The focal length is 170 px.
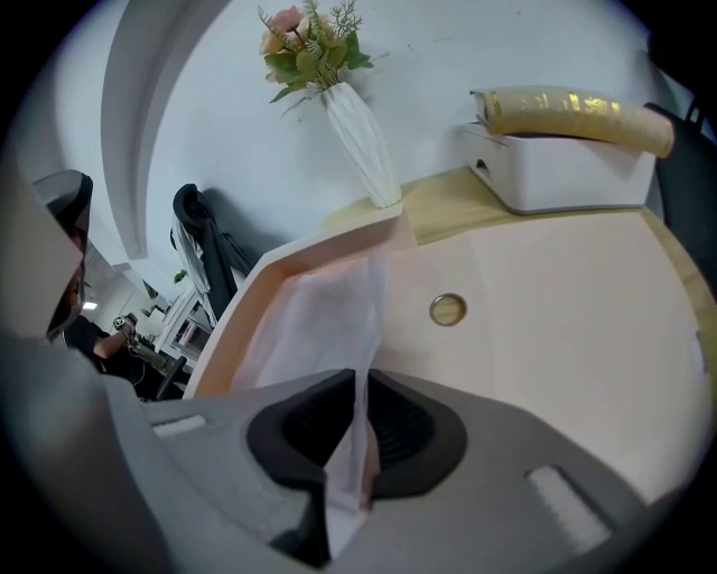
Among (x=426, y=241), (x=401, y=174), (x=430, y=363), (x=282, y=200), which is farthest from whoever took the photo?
(x=282, y=200)

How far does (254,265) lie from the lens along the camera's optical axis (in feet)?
2.309

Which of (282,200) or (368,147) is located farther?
(282,200)

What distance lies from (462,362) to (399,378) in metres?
0.048

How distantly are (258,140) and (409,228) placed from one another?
435mm

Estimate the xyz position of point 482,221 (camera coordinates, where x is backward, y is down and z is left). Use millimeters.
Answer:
(-173, -78, -151)

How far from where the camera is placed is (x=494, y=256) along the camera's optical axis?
0.134 metres

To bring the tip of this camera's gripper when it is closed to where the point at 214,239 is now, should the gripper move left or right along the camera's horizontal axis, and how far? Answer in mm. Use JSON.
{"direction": "left", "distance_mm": 360}

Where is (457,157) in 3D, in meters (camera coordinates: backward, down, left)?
(-0.264, -0.259, -0.199)

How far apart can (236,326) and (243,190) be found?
46.3cm

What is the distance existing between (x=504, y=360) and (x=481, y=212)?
18.4 centimetres

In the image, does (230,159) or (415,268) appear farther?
(230,159)

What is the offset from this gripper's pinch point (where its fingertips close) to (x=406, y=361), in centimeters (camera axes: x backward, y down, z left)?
(-1.7, 0.7, -4.4)

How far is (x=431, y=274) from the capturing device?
6.27 inches

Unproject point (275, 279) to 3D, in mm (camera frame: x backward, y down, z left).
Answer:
(-226, -8, 120)

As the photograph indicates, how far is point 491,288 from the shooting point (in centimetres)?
12.0

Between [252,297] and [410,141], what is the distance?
1.274 ft

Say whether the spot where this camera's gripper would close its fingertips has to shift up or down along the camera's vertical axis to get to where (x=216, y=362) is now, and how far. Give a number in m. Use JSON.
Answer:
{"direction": "down", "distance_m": 0.032}

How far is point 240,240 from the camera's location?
1.963ft

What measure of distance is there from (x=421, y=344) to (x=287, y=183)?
47.4cm

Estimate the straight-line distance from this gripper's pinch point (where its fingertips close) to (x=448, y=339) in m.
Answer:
0.076

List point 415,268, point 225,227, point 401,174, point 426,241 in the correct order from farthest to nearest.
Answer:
point 225,227
point 401,174
point 426,241
point 415,268

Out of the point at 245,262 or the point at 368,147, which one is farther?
the point at 245,262

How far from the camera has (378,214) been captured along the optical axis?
157 millimetres

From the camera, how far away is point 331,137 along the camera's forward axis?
285mm

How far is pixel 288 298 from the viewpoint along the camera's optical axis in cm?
22.7

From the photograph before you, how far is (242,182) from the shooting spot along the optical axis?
39.3 centimetres
